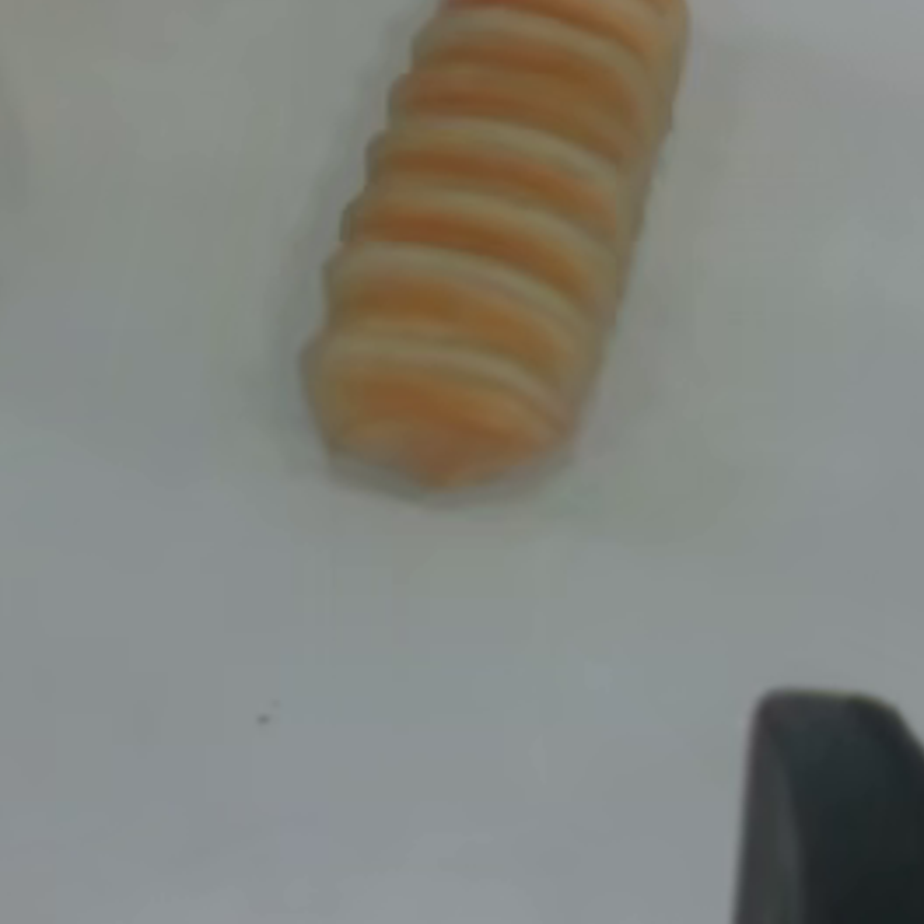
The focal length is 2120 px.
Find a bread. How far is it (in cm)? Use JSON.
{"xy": [498, 197], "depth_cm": 46.7}
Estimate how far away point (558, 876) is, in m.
0.44
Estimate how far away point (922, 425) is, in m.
0.49
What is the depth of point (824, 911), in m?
0.10
